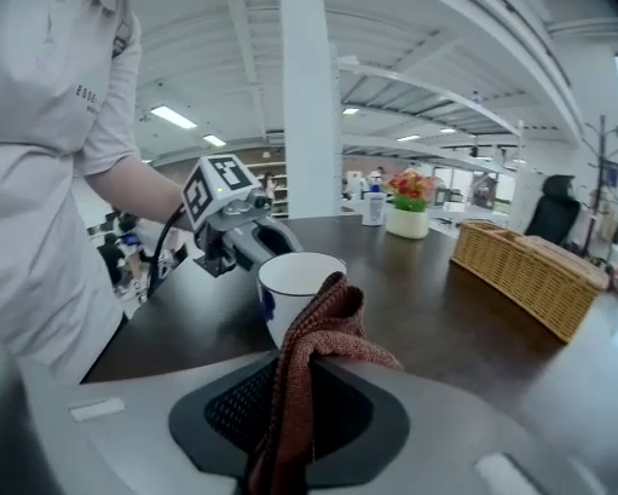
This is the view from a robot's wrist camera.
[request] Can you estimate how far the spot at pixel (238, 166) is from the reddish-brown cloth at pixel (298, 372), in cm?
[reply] Approximately 24.2 cm.
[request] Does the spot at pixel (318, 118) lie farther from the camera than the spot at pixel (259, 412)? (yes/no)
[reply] yes
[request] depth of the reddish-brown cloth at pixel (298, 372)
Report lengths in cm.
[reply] I'd estimate 8.5 cm.
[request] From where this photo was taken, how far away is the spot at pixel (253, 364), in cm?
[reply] About 7.8 cm from the camera.
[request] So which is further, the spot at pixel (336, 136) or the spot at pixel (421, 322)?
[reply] That would be the spot at pixel (336, 136).
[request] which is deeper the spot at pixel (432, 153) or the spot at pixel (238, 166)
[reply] The spot at pixel (432, 153) is more distant.
